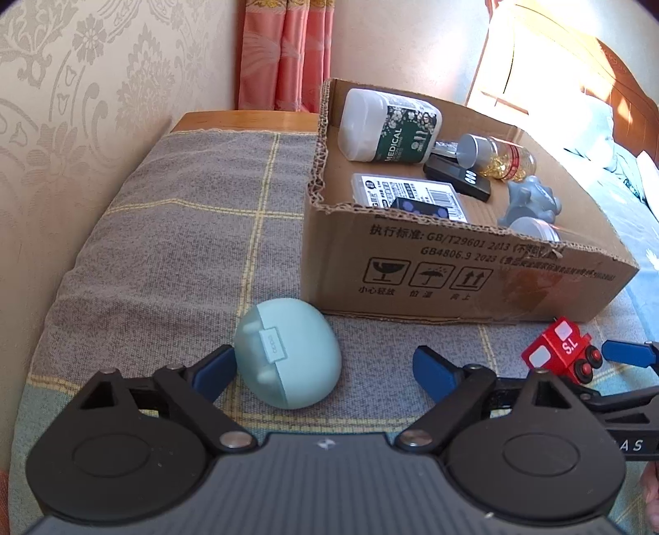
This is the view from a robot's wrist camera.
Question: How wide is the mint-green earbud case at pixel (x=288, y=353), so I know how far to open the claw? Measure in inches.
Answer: About 1.9 inches across.

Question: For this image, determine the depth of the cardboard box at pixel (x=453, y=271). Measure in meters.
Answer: Somewhere near 0.144 meters.

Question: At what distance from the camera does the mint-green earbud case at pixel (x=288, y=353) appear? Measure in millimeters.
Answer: Somewhere near 129 millimeters.

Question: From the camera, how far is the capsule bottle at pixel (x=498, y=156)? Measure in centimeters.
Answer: Looks like 26.7 centimeters.

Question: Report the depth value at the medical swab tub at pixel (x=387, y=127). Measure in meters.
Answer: That's 0.235 meters.

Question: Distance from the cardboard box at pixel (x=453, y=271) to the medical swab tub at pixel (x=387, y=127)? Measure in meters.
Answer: Close to 0.154 meters.

